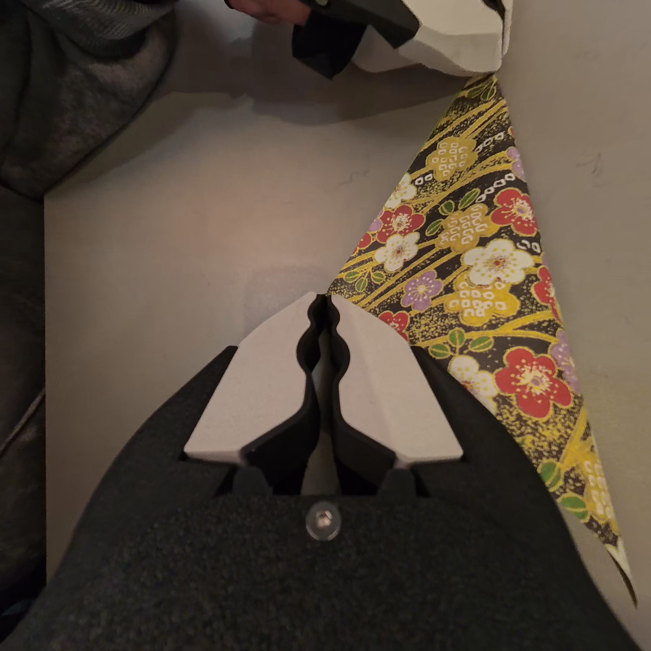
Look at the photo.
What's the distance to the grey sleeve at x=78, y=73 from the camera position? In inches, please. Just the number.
6.9

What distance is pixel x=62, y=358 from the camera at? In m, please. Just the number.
0.190

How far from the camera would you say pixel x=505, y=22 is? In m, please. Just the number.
0.116

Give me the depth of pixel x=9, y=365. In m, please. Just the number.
0.189

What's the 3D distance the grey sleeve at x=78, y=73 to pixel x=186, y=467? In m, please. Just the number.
0.251

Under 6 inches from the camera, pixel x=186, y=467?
yes

